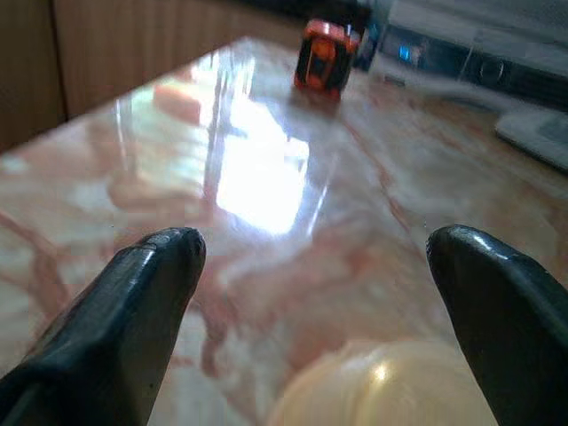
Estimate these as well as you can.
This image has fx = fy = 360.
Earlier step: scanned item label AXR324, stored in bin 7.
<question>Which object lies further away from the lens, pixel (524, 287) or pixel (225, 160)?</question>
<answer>Pixel (225, 160), it's more distant.</answer>
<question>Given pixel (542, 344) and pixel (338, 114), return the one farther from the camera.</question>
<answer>Pixel (338, 114), I'd say.</answer>
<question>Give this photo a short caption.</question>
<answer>Gripper above a glossy marbled surface</answer>
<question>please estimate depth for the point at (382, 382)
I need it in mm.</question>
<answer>Around 196mm.</answer>
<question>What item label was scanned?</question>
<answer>AXR324</answer>
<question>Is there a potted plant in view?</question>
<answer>No, there is no potted plant in view.</answer>
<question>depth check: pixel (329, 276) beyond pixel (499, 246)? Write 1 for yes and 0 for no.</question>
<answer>1</answer>
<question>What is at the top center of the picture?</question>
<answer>A small orange and black object</answer>
